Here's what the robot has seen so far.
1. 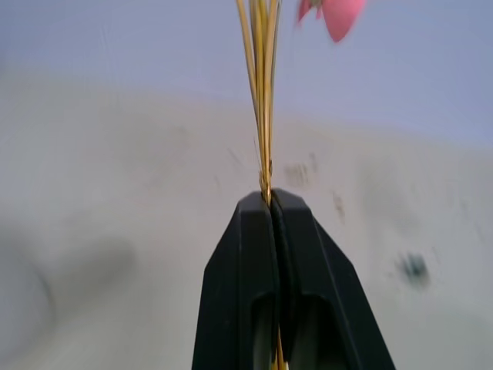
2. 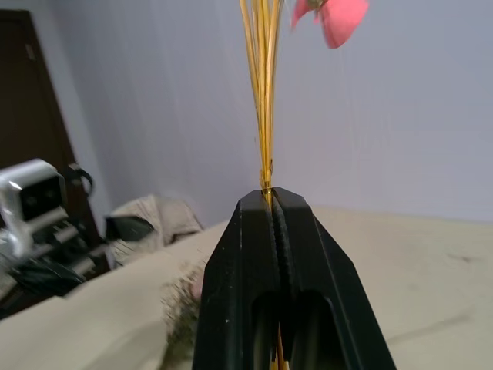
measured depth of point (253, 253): 2.5 in
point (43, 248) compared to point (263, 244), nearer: point (263, 244)
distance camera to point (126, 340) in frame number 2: 17.6 in
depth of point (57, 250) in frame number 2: 10.3 in
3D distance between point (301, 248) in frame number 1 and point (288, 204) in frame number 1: 0.6 in
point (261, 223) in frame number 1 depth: 2.9 in
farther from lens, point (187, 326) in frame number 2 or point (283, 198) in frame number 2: point (187, 326) in frame number 2
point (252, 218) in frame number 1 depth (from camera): 2.9 in
